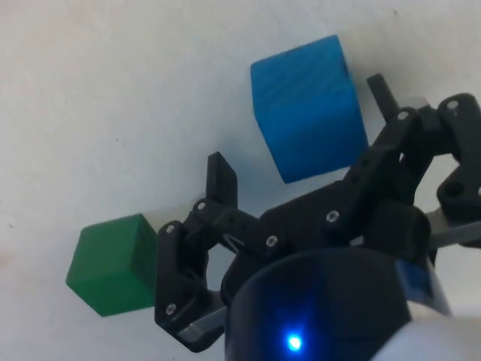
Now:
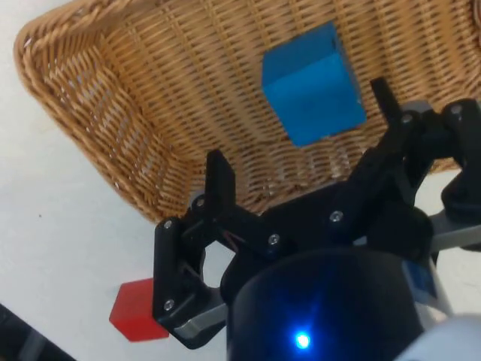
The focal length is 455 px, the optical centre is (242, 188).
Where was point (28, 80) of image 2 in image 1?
out of view
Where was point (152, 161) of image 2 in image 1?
out of view
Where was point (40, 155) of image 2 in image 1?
out of view
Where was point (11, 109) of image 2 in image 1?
out of view
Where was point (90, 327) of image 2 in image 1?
out of view
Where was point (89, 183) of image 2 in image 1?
out of view
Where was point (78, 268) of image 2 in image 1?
out of view
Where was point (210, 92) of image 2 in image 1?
out of view
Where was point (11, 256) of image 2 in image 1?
out of view
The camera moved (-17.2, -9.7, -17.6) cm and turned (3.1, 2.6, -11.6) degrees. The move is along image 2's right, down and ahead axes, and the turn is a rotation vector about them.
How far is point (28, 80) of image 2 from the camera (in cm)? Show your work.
Same point in image 1: out of view, so can't triangulate
Depth by eye ≈ 28.4 cm
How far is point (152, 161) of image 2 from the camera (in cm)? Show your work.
Same point in image 1: out of view, so can't triangulate
Depth by eye ≈ 36.7 cm
